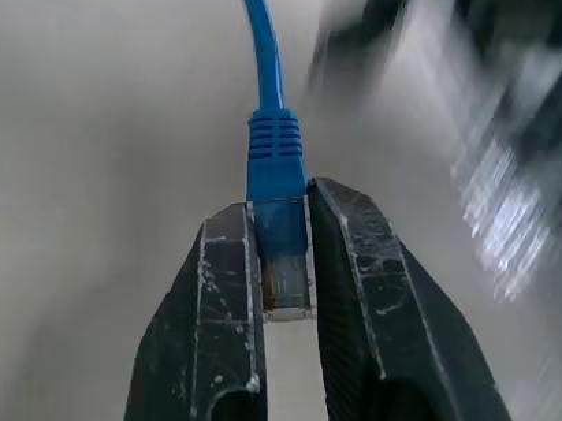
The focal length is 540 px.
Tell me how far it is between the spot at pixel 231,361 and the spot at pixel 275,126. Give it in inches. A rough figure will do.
2in

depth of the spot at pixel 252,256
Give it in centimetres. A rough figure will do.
8cm

